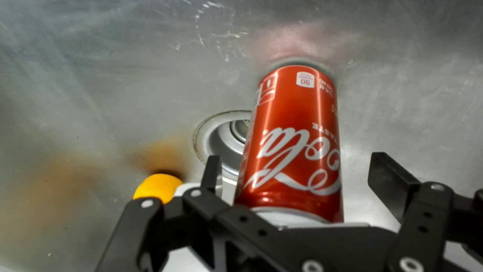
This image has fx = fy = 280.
Before the grasp: does the can fit within a 30 mm grip aperture? Reply YES or NO.
NO
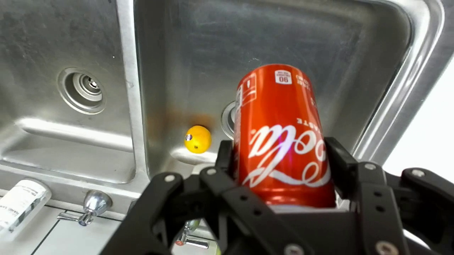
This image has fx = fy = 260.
Before the grasp: does the red can fit within a 30 mm grip aperture? Reply YES or NO.
NO
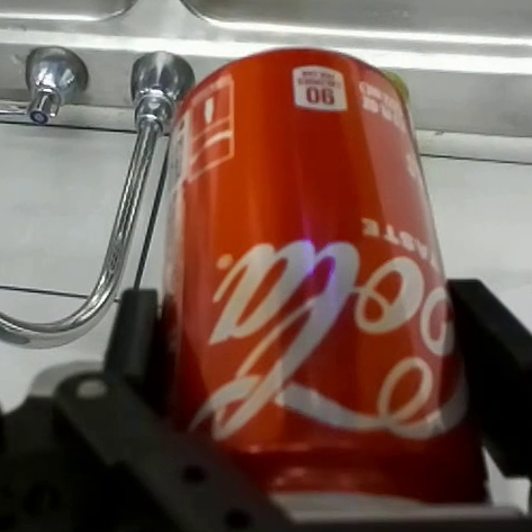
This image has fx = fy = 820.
Before the grasp: does the red Coca-Cola can fit within a 70 mm grip aperture? Reply YES or NO.
YES
